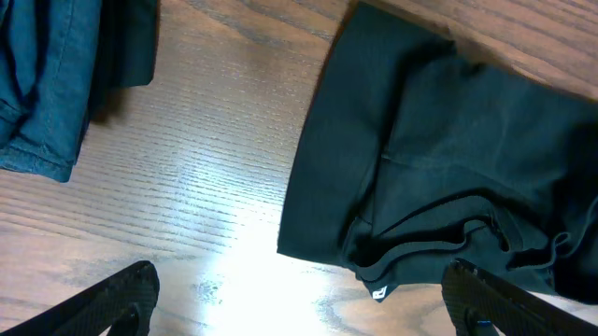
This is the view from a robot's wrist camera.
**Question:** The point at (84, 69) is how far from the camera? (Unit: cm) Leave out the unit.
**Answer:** 15.7

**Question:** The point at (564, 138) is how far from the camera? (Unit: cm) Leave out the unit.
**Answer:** 26.4

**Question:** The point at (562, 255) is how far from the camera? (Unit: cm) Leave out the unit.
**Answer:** 29.0

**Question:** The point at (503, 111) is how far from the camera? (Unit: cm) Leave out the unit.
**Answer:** 24.9

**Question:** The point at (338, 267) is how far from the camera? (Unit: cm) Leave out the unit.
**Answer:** 28.2

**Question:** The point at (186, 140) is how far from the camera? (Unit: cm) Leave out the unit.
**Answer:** 23.5

